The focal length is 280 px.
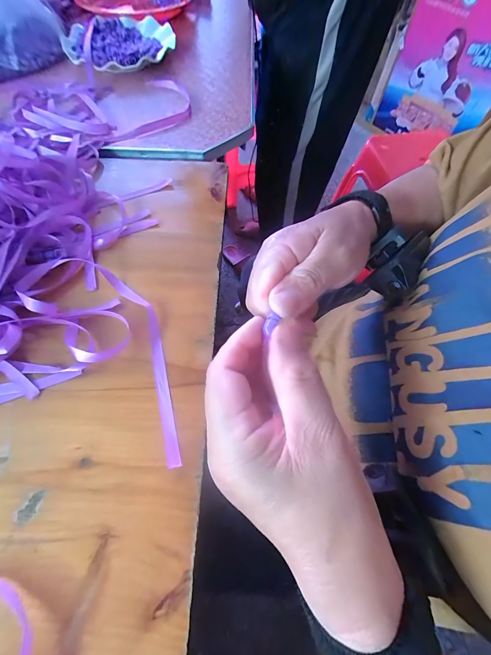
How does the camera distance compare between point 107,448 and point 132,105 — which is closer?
point 107,448

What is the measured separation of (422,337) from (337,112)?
28.29 inches

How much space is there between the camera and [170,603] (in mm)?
177

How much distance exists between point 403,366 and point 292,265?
0.106 meters

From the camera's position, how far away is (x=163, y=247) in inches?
12.09

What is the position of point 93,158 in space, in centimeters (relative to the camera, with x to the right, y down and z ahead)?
(-20.6, -22.9, 38.1)

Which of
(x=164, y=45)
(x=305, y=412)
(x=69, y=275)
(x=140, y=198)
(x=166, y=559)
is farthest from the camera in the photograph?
(x=164, y=45)

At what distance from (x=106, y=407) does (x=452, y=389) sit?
0.249 meters

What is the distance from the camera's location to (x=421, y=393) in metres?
0.176

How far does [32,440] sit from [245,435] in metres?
0.200

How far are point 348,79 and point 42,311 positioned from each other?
2.532ft

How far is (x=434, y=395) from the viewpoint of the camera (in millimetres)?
171

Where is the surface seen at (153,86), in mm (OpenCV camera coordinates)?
(-150, -391, 455)

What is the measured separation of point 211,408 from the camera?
0.410ft

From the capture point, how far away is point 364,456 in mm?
214

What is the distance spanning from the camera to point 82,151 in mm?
376

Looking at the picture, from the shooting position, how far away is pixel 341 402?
24.6cm

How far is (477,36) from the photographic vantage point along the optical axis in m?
1.228

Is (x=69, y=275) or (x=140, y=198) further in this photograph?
(x=140, y=198)

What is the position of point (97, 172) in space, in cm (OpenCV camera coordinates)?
(-19.2, -20.0, 36.2)

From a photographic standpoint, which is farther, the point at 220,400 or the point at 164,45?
the point at 164,45

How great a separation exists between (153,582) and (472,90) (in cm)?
204.3

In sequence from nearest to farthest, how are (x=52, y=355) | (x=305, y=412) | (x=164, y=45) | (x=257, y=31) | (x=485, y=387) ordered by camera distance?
(x=305, y=412)
(x=485, y=387)
(x=52, y=355)
(x=164, y=45)
(x=257, y=31)
